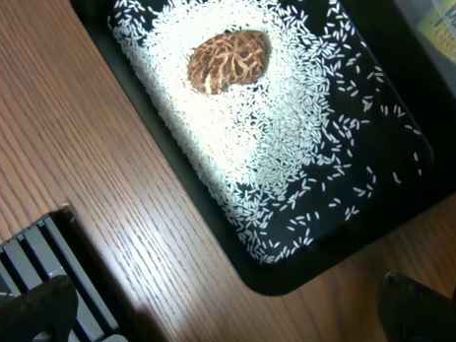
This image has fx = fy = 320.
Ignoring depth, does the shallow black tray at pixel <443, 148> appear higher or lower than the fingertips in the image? higher
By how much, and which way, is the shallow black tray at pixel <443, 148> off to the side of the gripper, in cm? right: 16.3
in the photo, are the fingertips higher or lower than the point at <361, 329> higher
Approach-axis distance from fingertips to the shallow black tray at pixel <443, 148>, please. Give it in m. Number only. 0.154
